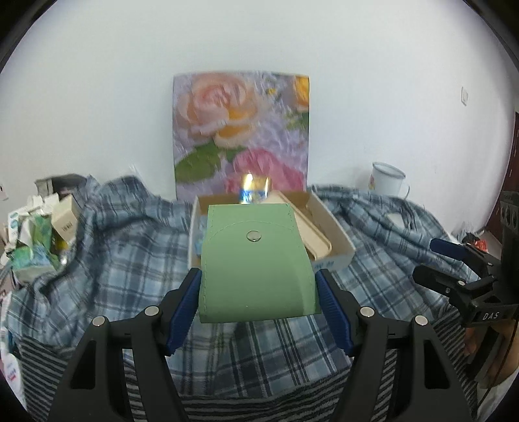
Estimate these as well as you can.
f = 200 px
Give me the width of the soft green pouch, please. 3 in
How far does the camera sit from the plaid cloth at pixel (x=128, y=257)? 10 in
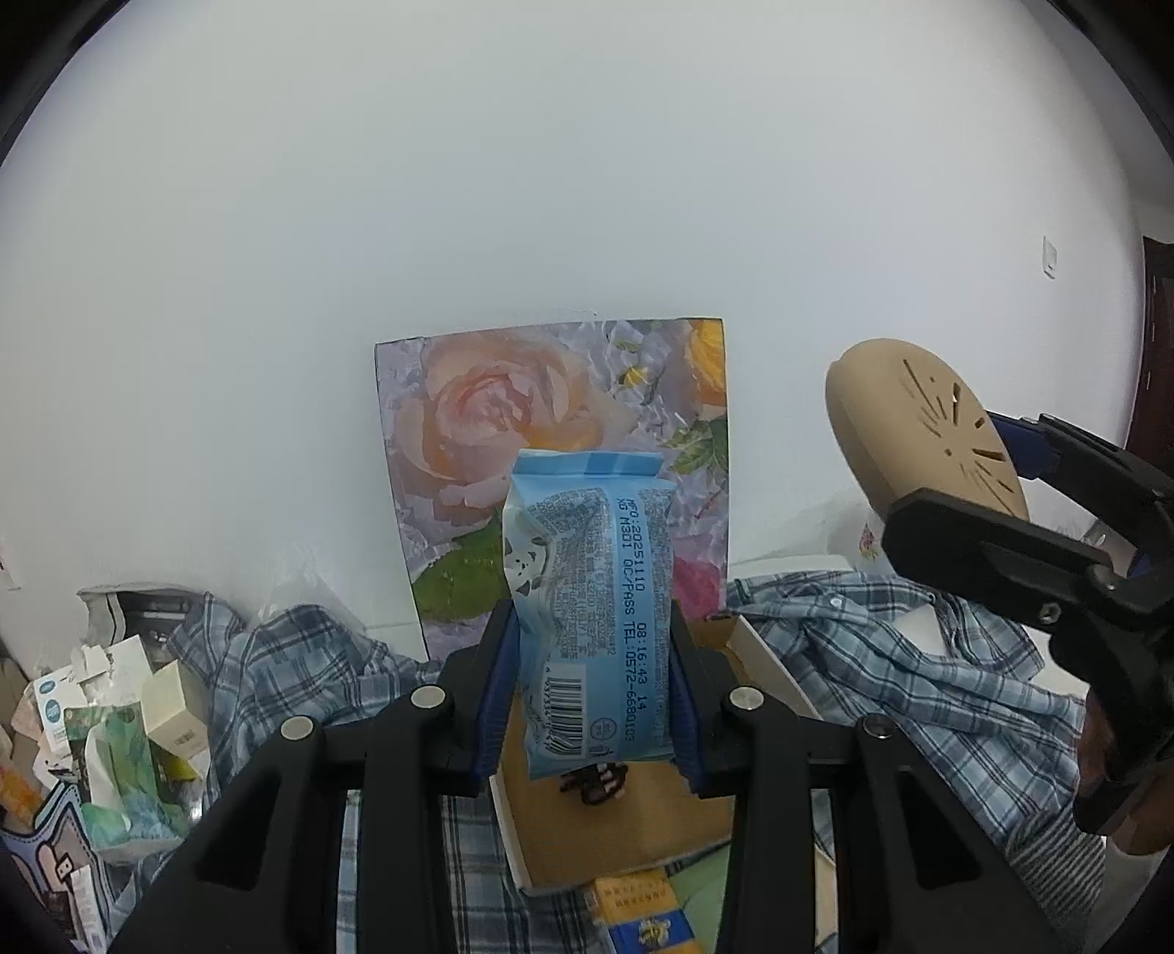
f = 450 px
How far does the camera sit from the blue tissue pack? 4 in
